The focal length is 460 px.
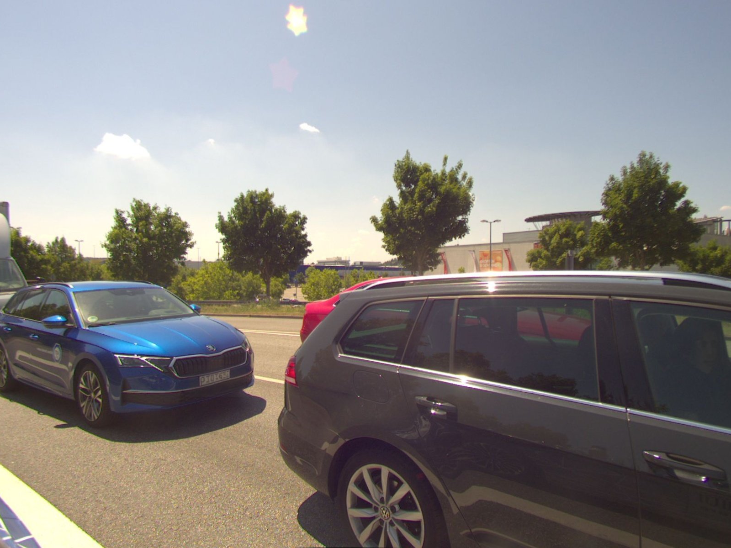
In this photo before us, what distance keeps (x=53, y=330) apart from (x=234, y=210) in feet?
105

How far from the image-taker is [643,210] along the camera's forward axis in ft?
80.1

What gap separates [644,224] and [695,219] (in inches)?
89.9

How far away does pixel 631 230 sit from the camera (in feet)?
80.5

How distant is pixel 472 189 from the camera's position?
26.0 meters

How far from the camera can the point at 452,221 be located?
77.2 feet

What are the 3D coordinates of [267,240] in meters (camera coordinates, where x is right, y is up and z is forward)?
(-7.18, 2.39, 33.13)

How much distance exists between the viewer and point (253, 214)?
33.7m

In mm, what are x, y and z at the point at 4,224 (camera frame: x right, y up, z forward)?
(-8232, 1086, 10068)

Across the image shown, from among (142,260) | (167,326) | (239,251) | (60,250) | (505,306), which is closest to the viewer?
(505,306)

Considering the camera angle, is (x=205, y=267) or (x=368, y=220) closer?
(x=368, y=220)

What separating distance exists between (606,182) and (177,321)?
87.5ft

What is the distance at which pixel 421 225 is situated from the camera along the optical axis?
24.0 metres

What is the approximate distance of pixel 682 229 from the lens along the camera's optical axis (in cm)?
2448

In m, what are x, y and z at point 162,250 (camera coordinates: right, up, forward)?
(-17.41, 1.98, 38.35)

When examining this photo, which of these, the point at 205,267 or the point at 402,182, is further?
the point at 205,267

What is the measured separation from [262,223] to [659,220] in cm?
2473

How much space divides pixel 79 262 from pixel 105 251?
78.3 feet

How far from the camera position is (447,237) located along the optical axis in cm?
2420

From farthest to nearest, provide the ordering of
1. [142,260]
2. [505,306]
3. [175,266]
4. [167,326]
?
[175,266]
[142,260]
[167,326]
[505,306]

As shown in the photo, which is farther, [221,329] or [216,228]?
[216,228]

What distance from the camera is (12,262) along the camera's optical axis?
31.9ft

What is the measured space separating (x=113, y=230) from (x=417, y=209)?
2777 cm
